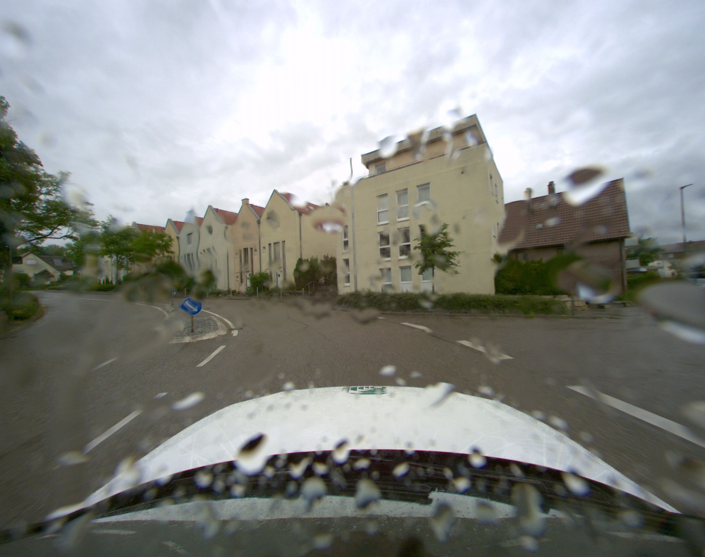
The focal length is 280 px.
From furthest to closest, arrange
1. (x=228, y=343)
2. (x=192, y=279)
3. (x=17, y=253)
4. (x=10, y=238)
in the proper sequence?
(x=192, y=279), (x=17, y=253), (x=10, y=238), (x=228, y=343)

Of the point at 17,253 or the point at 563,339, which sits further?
the point at 17,253

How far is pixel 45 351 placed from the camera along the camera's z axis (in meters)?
8.07

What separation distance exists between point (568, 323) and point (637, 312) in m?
8.46

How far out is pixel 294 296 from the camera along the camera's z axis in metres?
24.3

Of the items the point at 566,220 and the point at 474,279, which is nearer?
the point at 474,279

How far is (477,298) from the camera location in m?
11.8

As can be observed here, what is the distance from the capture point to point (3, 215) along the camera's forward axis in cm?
1381

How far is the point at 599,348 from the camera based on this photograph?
5.54 metres

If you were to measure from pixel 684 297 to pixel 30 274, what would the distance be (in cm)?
9919

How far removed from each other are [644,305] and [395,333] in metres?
19.7

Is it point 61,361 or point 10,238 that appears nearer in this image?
point 61,361

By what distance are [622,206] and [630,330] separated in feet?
72.8

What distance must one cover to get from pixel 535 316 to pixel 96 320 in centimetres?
2034

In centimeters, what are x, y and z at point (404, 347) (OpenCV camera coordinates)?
(117, 152, 615)

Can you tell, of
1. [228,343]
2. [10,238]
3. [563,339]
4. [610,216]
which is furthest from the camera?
[610,216]

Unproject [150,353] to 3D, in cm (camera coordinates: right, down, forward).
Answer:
(-487, 180, 678)

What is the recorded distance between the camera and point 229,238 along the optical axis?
32.4 m

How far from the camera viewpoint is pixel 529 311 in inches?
448

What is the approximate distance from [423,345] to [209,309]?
7.01 metres

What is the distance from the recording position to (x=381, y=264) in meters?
21.0

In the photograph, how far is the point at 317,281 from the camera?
26379 millimetres

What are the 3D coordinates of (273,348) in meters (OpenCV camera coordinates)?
(-1.90, 1.66, 6.68)
